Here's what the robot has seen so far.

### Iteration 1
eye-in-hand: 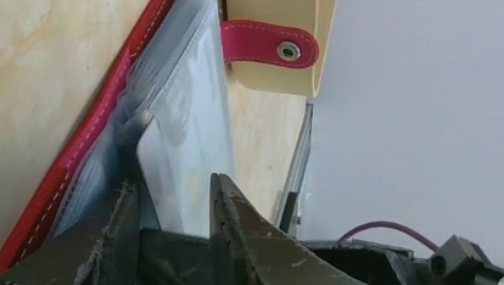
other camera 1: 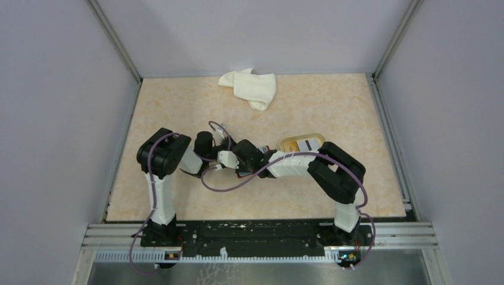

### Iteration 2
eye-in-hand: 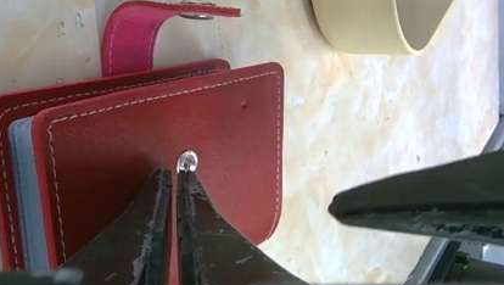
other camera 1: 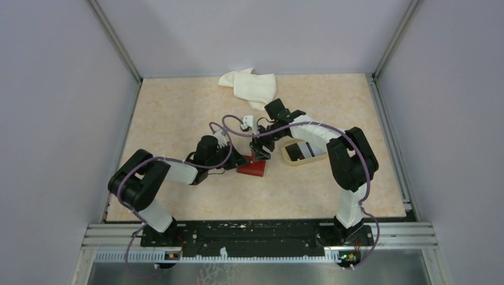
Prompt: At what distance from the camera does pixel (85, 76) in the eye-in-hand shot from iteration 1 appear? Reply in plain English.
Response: The distance between the camera and pixel (85, 76) in the eye-in-hand shot from iteration 1 comes out to 4.9 inches.

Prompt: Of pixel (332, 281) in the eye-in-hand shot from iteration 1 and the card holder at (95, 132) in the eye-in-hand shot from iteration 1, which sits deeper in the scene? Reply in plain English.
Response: Of pixel (332, 281) in the eye-in-hand shot from iteration 1 and the card holder at (95, 132) in the eye-in-hand shot from iteration 1, the more remote from the camera is the card holder at (95, 132) in the eye-in-hand shot from iteration 1.

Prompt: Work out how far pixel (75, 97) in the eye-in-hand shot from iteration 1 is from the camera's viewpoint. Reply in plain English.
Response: Judging by eye, pixel (75, 97) in the eye-in-hand shot from iteration 1 is 4.8 inches from the camera.

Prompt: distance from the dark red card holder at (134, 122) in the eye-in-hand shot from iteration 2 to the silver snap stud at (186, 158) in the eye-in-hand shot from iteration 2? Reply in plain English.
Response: Going straight from the dark red card holder at (134, 122) in the eye-in-hand shot from iteration 2 to the silver snap stud at (186, 158) in the eye-in-hand shot from iteration 2 covers 1.0 inches.

